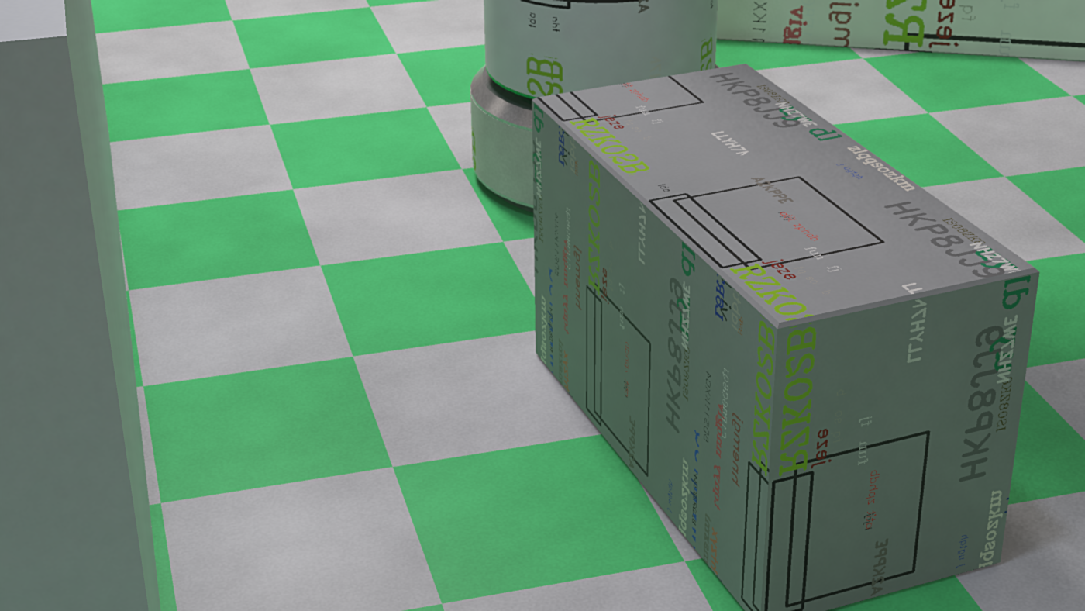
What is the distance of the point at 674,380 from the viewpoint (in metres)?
0.411

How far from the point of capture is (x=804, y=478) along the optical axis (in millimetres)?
378

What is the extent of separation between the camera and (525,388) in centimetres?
48.4

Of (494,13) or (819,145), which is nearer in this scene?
(819,145)

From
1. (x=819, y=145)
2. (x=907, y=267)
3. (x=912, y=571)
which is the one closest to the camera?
(x=907, y=267)

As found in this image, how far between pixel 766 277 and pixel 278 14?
420mm

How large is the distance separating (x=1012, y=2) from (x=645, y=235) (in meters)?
0.329

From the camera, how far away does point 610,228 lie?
16.92 inches

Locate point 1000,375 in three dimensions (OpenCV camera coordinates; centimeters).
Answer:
(9.8, 1.5, 38.6)

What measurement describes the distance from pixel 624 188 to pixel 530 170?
0.499ft

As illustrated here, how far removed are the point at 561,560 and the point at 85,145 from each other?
0.622 ft

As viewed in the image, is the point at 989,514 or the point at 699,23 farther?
the point at 699,23

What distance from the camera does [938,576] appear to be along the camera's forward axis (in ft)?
1.336

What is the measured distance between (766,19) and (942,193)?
147 millimetres

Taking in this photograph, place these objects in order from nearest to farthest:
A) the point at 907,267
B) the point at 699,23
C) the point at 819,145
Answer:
the point at 907,267, the point at 819,145, the point at 699,23

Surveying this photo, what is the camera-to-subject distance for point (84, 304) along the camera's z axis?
251mm

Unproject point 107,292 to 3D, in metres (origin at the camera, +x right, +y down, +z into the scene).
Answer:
(-0.067, -0.002, 0.277)

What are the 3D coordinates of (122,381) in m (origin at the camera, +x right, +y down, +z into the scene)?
(-0.070, 0.013, 0.302)

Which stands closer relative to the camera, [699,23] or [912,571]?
[912,571]

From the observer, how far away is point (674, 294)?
0.401m

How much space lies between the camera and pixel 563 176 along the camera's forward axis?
1.486ft

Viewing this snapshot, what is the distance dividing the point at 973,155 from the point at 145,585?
1.333 feet

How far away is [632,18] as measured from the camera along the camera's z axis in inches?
21.29
